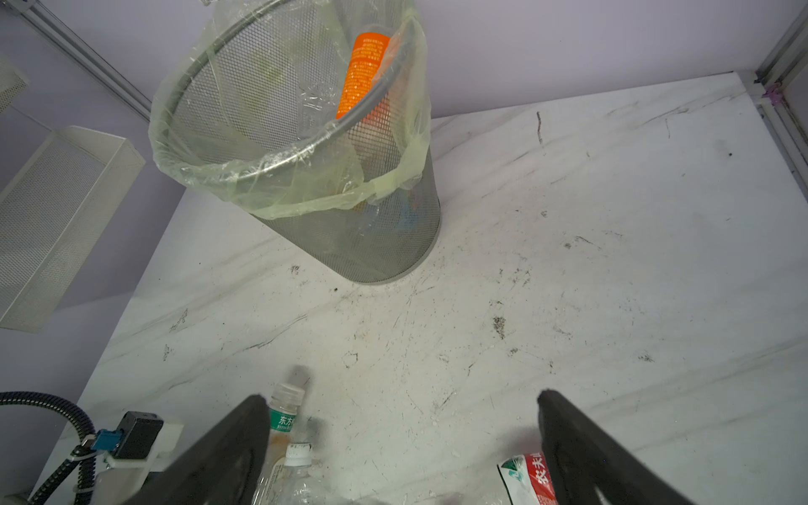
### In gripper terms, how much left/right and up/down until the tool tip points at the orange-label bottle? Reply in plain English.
The offset is 2.1 centimeters to the left and 12.4 centimeters up.

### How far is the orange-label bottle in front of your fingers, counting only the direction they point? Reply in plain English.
Looks like 24.4 centimeters.

